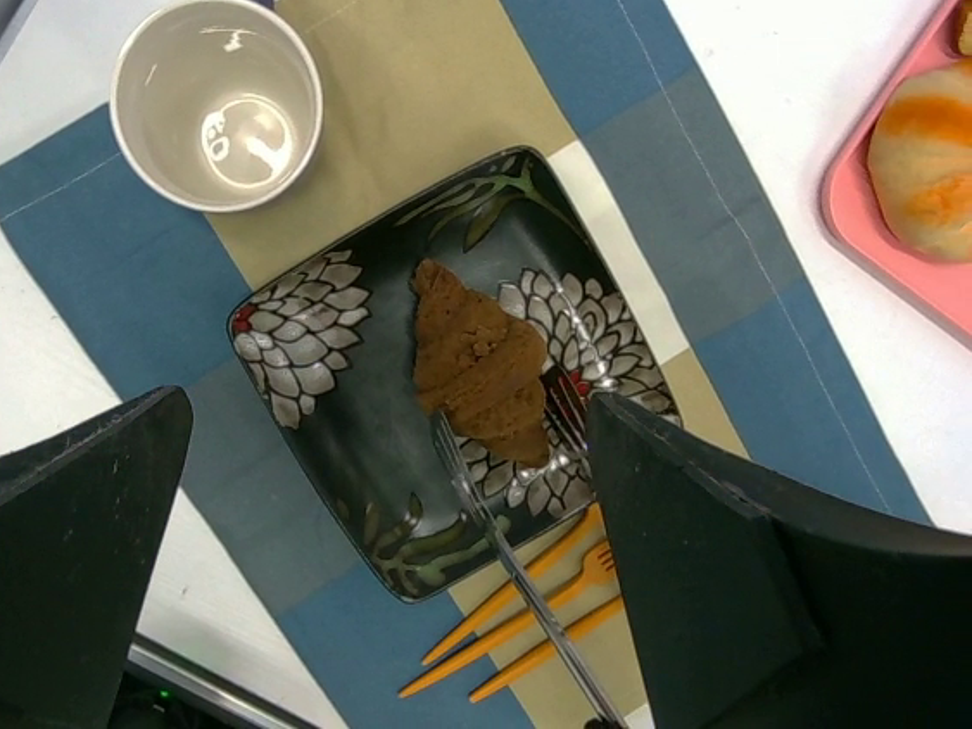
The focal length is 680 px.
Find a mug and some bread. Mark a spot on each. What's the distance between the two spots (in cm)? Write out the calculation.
Mug: pixel (218, 94), depth ≈ 33.3 cm
Bread: pixel (921, 149), depth ≈ 34.7 cm
Gap in the image plane ≈ 36.2 cm
Depth gap = 34.7 - 33.3 = 1.4 cm
Total distance = sqrt(gap in the image plane^2 + depth gap^2) = sqrt(36.2^2 + 1.4^2) = 36.2 cm
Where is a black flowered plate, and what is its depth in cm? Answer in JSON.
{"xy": [325, 344], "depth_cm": 36.5}
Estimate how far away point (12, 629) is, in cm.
8.5
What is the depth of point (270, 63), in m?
0.303
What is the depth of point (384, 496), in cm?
37.3
